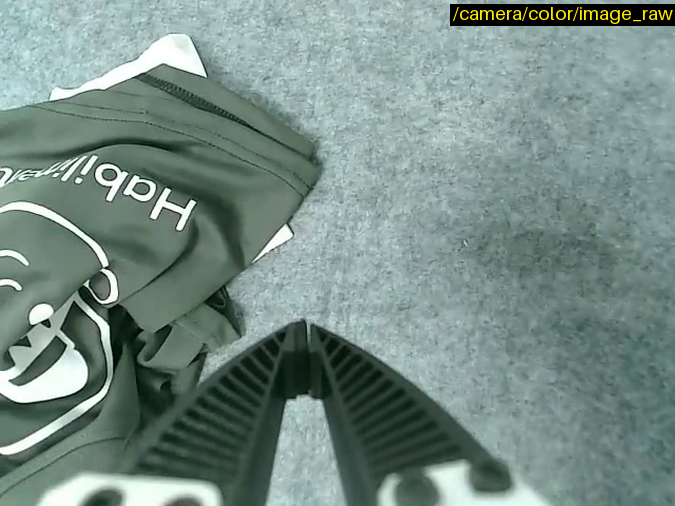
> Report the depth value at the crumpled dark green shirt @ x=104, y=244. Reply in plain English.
Roughly 22.5 centimeters.
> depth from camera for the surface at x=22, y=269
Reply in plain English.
It's about 21.3 centimeters away.
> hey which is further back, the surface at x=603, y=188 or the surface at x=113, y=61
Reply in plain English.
That's the surface at x=113, y=61.
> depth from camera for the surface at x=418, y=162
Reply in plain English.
Approximately 26.9 centimeters.
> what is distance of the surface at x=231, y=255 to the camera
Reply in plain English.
25.6 centimeters or so.
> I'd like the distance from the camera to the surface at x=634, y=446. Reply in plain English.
Maybe 23.9 centimeters.
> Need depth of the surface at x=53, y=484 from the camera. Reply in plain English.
Depth: 21.4 centimeters.
